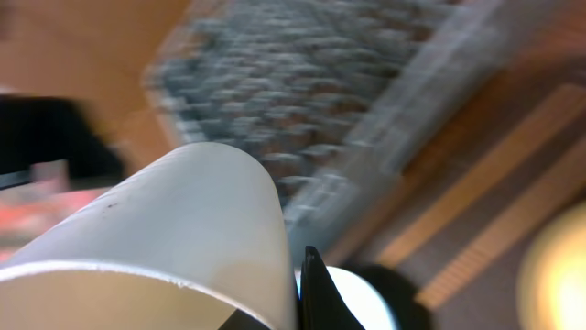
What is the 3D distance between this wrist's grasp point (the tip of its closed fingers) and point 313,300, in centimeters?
3.4

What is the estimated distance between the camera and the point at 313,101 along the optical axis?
17.33 inches

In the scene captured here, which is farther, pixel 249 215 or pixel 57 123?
pixel 57 123

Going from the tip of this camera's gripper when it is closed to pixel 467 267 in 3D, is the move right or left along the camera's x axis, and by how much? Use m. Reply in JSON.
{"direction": "right", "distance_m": 0.160}

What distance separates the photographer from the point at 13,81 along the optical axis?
25.79 inches

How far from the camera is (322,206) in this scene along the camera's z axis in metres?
0.285

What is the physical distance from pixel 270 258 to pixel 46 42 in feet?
2.712

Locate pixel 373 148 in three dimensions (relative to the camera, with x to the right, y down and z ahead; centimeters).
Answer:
(7.5, -1.3, 26.9)

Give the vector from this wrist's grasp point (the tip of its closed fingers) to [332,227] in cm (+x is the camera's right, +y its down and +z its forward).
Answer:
(4.5, 3.2, 21.7)

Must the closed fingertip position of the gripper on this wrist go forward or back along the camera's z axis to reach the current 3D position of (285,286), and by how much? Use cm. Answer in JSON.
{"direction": "back", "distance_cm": 2.6}

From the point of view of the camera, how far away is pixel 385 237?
31.9 cm

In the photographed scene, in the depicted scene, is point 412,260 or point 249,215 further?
point 412,260

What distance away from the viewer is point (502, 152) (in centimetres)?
28.1

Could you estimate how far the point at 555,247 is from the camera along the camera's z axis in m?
0.236

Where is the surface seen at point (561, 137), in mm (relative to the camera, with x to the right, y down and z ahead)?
(238, -23, 258)

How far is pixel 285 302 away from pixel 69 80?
0.859 metres

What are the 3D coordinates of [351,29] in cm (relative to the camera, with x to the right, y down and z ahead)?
(9.0, -19.8, 43.8)

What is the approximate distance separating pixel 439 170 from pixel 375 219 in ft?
0.280

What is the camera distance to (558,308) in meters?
0.220

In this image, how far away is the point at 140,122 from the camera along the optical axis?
823mm

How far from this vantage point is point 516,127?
28.0 centimetres

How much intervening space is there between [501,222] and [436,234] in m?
0.056

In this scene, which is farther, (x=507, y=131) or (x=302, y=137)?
(x=302, y=137)

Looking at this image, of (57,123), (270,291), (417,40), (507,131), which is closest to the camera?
(270,291)

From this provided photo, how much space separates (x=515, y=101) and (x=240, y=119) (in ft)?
1.272

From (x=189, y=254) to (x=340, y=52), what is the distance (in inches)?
16.93

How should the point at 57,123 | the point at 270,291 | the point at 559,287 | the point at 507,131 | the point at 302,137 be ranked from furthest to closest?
the point at 302,137 → the point at 507,131 → the point at 559,287 → the point at 57,123 → the point at 270,291
